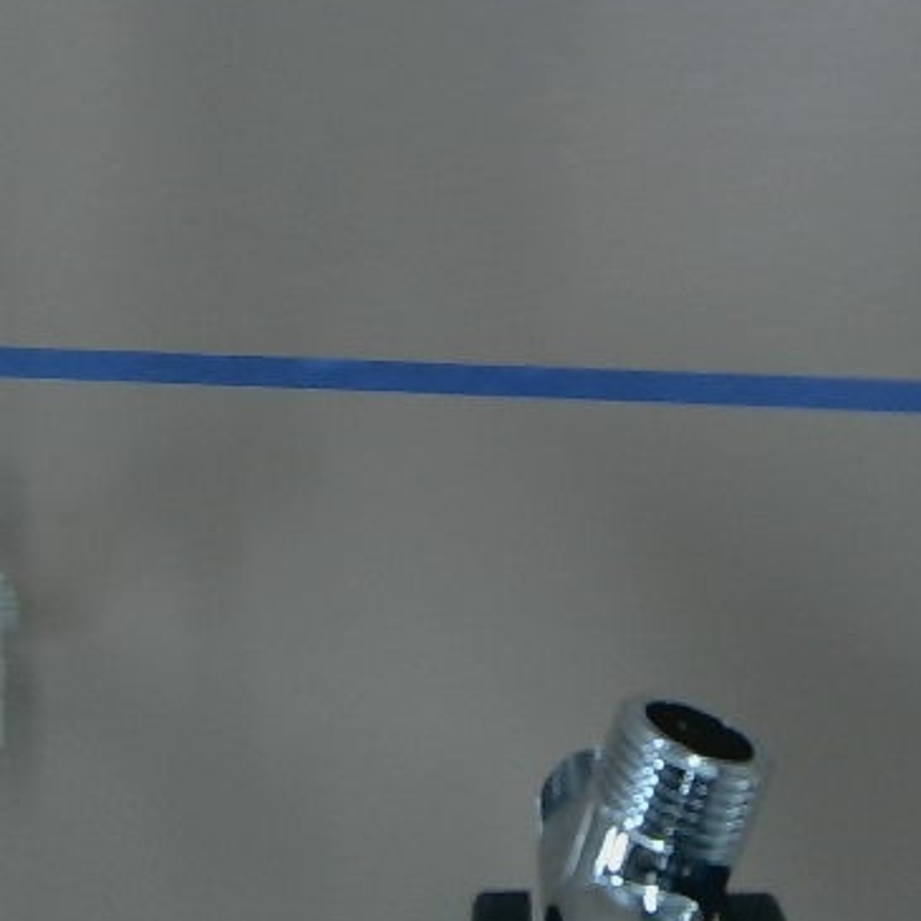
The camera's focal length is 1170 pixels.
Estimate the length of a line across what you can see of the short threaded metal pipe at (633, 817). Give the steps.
True size ≈ 2.9 cm
Edges: (541, 817), (750, 817)
Size in pixels = 750 − 541 = 209 px
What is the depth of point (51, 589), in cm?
38.3
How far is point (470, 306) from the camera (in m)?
0.364
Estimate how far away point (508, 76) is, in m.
0.361
